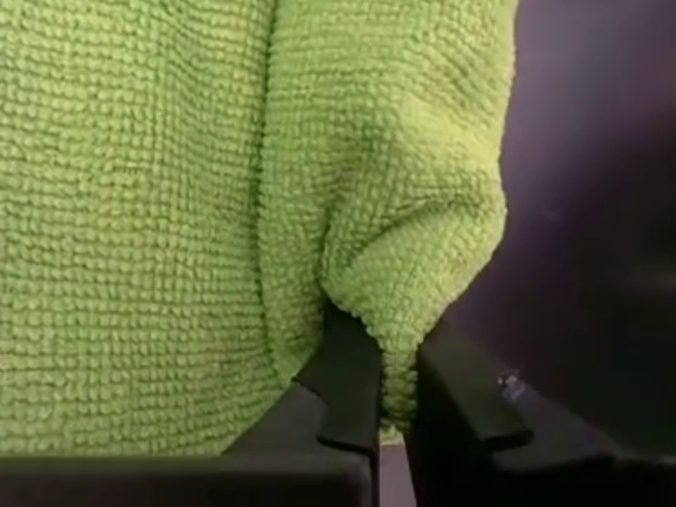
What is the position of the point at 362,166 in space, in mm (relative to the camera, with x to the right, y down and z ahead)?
(4, -16, 105)

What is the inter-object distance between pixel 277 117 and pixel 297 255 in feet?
0.09

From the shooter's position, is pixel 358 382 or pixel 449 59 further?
pixel 449 59

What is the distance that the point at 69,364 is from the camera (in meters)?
0.10

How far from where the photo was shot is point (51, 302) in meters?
0.10

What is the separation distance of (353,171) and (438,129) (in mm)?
17

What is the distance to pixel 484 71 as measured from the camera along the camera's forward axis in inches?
4.41

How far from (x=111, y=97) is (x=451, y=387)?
75mm

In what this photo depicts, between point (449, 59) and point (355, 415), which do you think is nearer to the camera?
point (355, 415)

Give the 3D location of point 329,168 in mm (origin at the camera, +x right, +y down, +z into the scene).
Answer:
(-2, -16, 108)

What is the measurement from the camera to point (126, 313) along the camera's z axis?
10.3 centimetres

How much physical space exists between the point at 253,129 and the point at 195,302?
38mm

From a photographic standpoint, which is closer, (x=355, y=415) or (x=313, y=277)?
(x=355, y=415)

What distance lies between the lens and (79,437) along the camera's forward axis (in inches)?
3.80

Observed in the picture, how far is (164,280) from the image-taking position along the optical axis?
10.7cm

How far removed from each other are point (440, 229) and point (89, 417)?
6.7cm

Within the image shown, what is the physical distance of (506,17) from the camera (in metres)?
0.12

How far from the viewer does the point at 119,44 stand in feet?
0.34

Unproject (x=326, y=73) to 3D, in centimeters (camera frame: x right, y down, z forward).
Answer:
(-0.2, -3.4, 11.0)

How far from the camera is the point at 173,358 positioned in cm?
10.8

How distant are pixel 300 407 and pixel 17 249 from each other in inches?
2.24
